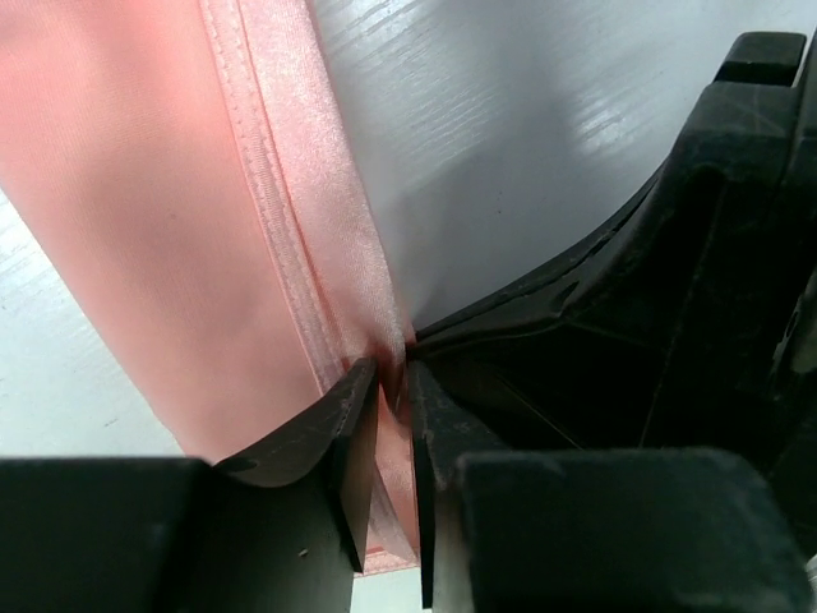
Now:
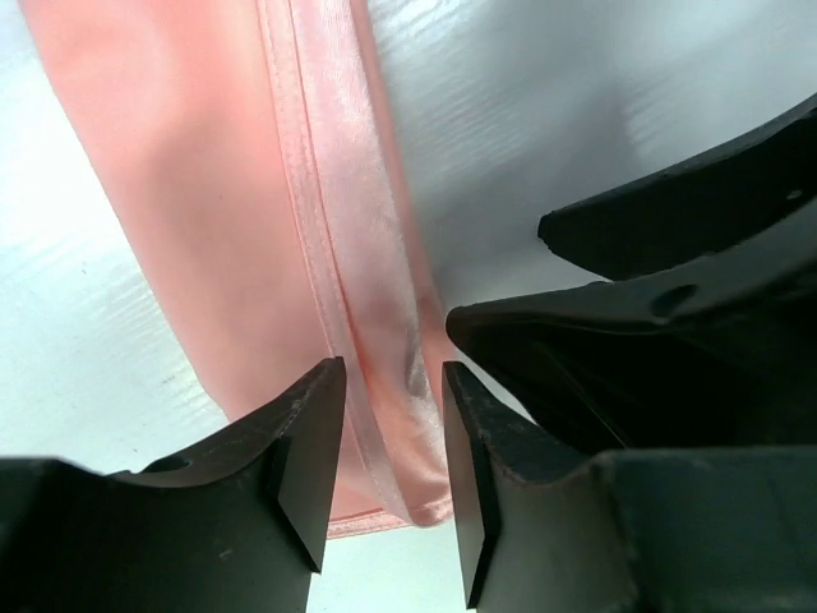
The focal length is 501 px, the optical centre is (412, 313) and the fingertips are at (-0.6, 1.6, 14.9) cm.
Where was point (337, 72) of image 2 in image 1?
[293, 65]
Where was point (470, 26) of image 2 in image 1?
[429, 21]
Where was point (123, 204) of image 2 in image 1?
[52, 231]
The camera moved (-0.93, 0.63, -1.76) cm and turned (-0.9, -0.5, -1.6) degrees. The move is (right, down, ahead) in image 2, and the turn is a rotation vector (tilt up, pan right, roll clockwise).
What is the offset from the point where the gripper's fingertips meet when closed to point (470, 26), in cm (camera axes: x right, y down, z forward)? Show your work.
Same point in image 1: (429, 21)
Lens distortion: small
With the camera's turn undone = (429, 21) rotated by (0.9, 0.5, 1.6) degrees = (442, 11)
Parallax in x = 442 − 470 = -28 px
Pixels from centre = 442 − 412 = 30 px
Depth = (focal length × move right − pixels from centre × move ahead) / parallax = (501 × (-0.93) − 30 × (-1.76)) / (-28) = (-465.93 − (-52.8)) / (-28) = -413.13 / (-28) = 14.8 cm
Right of the camera = (x − centre x) × depth / focal length = (470 − 412) × 14.8 / 501 = 1.7 cm
Down from the camera = (y − centre y) × depth / focal length = (26 − 313) × 14.8 / 501 = -8.5 cm
Offset = (right, down, depth) − fingertips = (1.7, -8.5, 14.8) − (-0.6, 1.6, 14.9) = (2.3, -10.1, -0.1) cm
If I closed now, would that point be between the fingertips? no
